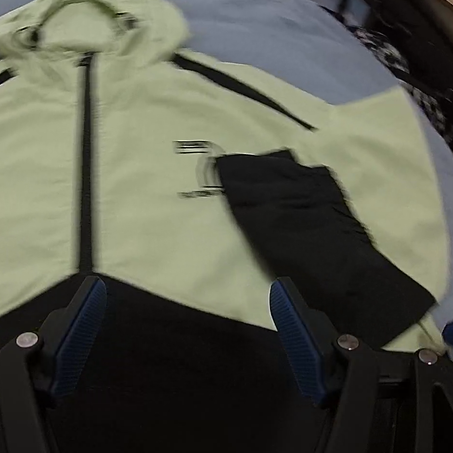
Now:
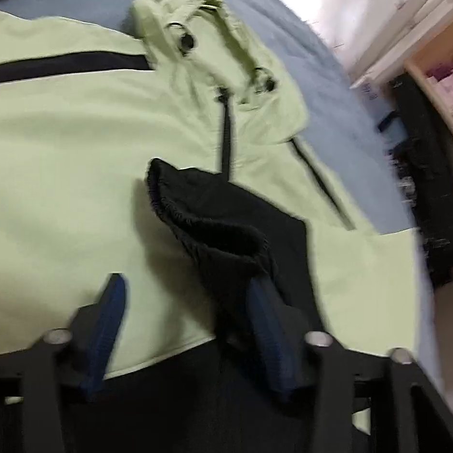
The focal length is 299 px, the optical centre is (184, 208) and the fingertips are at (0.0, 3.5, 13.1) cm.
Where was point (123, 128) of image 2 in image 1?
out of view
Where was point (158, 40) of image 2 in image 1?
[10, 52]
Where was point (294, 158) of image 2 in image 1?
[176, 72]
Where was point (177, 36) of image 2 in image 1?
[22, 39]
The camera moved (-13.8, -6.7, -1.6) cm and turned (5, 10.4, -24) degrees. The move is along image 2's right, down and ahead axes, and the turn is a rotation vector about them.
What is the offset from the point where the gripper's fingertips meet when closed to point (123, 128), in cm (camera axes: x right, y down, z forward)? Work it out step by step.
Same point in image 1: out of view, so can't triangulate
Depth: about 22.6 cm
Right of the camera: about -4.8 cm
Down from the camera: about -6.3 cm
From the fingertips = (right, down, depth) - fingertips = (-4.8, -6.3, 22.6) - (0.0, 3.5, 13.1) = (-4.8, -9.8, 9.5) cm
Would closing now pinch that exact spot? no
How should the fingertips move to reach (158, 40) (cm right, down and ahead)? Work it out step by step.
Same point in image 1: (10, 52)
Lens distortion: too large to triangulate
Depth: about 28.0 cm
Right of the camera: about -2.8 cm
Down from the camera: about -17.8 cm
From the fingertips = (right, down, depth) - fingertips = (-2.8, -17.8, 28.0) - (0.0, 3.5, 13.1) = (-2.8, -21.3, 14.9) cm
Would closing now pinch that exact spot? no
